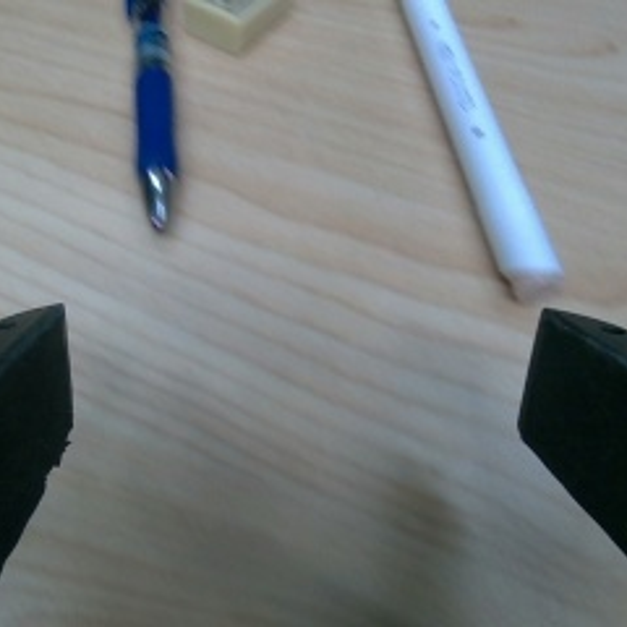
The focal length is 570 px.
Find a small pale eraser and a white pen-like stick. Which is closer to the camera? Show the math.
Small pale eraser: pixel (233, 30), depth ~ 17.7 cm
White pen-like stick: pixel (531, 267), depth ~ 13.2 cm
Depths: 13.2 < 17.7
Answer: white pen-like stick
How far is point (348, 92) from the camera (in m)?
0.18
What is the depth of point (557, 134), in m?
0.17
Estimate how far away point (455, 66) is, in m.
0.17
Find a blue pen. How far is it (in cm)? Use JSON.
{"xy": [158, 163], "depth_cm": 14.8}
